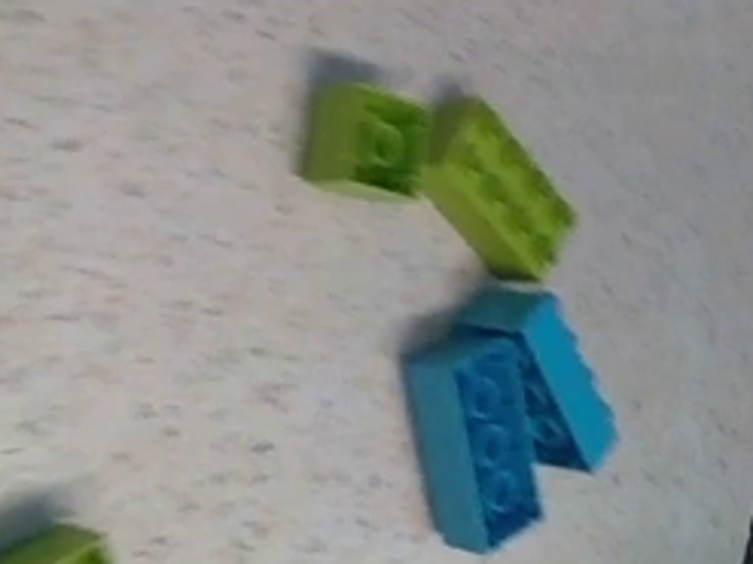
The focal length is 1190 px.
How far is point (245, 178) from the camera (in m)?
0.362
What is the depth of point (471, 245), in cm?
41.9
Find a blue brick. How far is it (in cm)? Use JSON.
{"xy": [461, 385], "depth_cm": 38.8}
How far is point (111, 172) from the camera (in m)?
0.333
